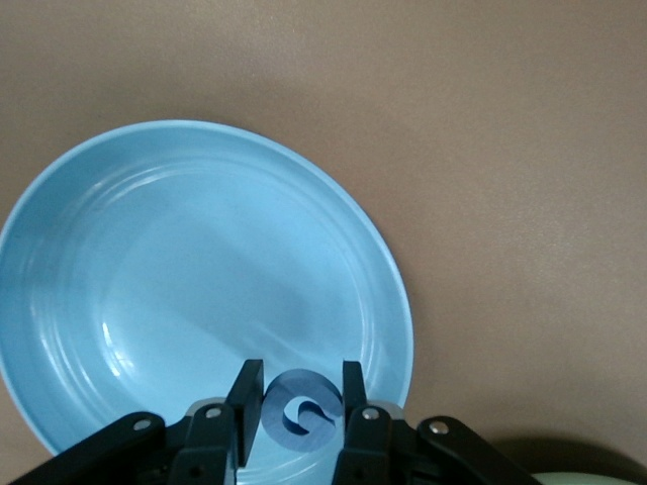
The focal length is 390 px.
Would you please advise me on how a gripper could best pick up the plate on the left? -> Please grasp it gently by its rim and keep it level as you lift.
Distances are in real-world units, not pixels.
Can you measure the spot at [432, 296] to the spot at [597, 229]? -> Just about 8.0 centimetres.
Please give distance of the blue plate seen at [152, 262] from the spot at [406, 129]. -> I get 13.8 centimetres.
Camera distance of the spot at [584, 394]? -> I'd say 19.2 centimetres.
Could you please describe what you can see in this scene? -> A round, light blue plate rests on a plain brownish surface, and the edge of a pale green object shows at the bottom right. Black gripper jaws reach in from the bottom, with a bluish-grey ring-shaped piece between their tips.
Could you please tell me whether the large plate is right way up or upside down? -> Right way up.
